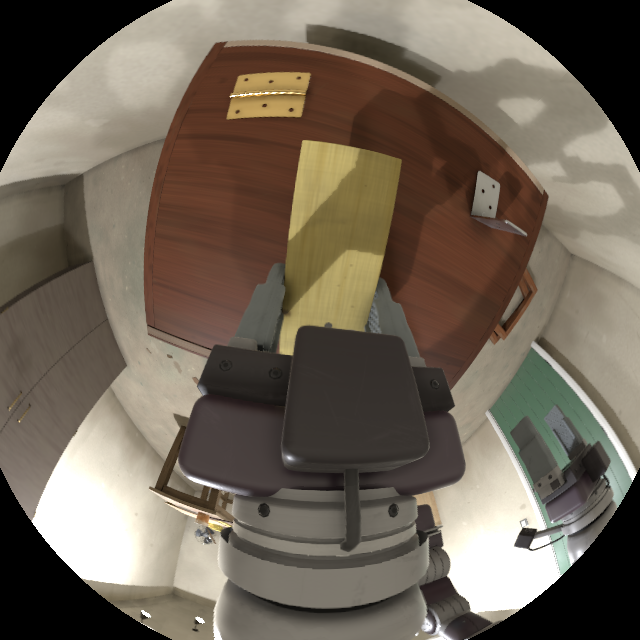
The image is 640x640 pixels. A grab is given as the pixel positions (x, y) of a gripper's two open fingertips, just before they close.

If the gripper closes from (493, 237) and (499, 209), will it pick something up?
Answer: Yes

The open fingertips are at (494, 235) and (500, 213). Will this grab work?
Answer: Yes

